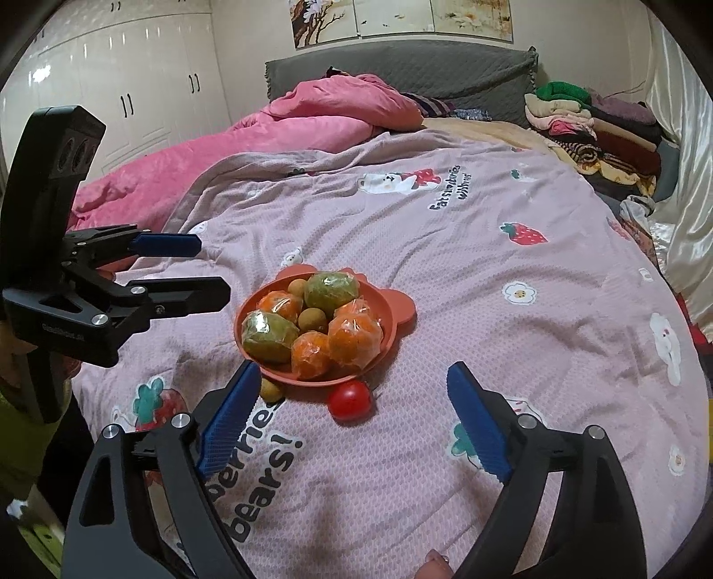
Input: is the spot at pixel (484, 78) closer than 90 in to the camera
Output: yes
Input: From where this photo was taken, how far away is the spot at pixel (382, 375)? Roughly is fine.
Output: Roughly 8 in from the viewpoint.
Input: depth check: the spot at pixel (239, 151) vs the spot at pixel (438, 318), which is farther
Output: Probably the spot at pixel (239, 151).
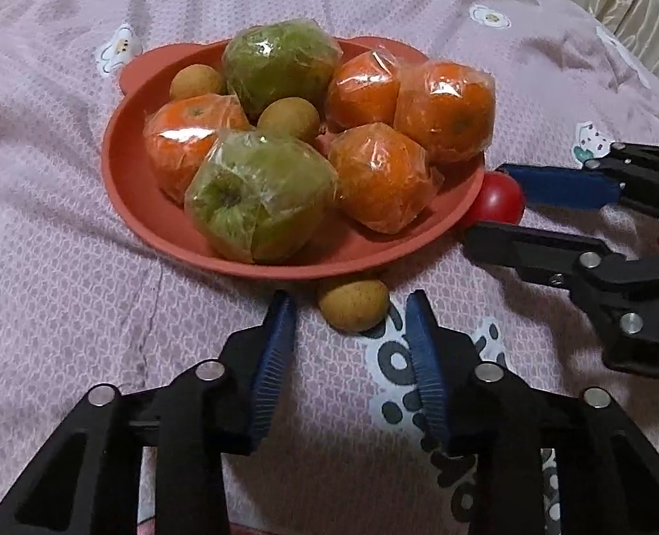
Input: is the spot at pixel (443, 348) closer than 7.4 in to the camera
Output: yes
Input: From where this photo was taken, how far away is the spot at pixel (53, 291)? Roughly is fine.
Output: Roughly 4 in from the viewpoint.
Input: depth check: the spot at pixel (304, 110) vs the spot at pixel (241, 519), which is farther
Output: Probably the spot at pixel (304, 110).
